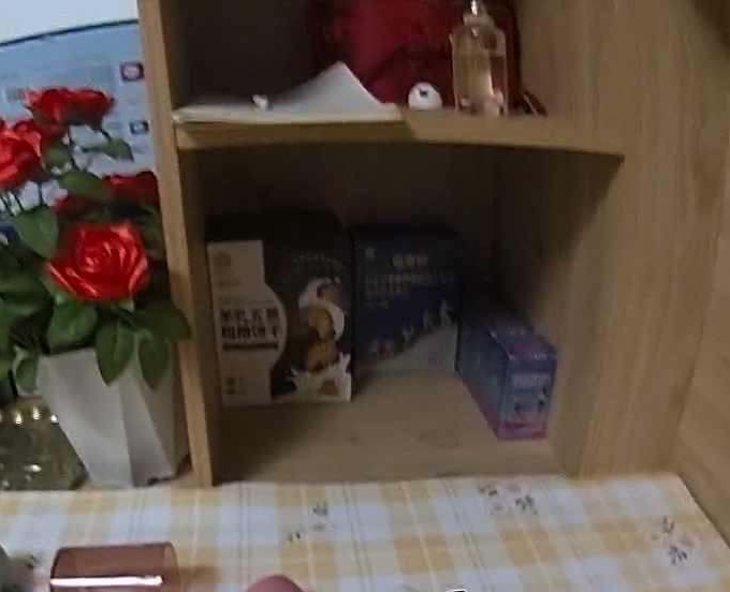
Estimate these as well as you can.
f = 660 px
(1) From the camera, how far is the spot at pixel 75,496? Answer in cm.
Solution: 61.0 cm
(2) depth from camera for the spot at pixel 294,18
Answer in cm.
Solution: 81.2 cm
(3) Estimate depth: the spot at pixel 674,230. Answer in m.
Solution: 0.623 m
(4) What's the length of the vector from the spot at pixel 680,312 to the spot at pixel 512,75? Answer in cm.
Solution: 32.3 cm
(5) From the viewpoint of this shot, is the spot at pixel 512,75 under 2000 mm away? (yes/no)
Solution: yes
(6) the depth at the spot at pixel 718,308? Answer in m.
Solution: 0.638 m
